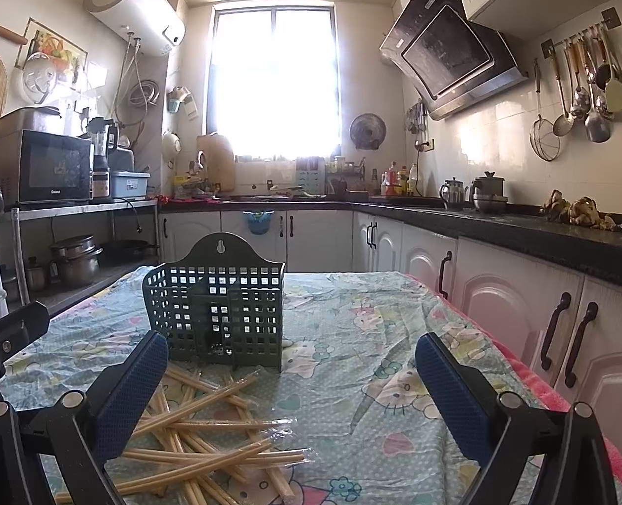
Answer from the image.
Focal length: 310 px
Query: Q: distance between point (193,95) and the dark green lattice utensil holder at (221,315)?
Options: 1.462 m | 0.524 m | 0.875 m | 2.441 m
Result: 2.441 m
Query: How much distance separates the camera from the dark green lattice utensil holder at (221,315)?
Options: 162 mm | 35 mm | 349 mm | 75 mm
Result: 349 mm
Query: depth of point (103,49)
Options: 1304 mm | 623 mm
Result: 1304 mm
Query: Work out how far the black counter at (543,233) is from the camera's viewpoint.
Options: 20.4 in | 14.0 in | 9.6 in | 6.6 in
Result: 14.0 in
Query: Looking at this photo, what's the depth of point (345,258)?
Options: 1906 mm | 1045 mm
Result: 1906 mm
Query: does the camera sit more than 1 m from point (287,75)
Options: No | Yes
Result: Yes
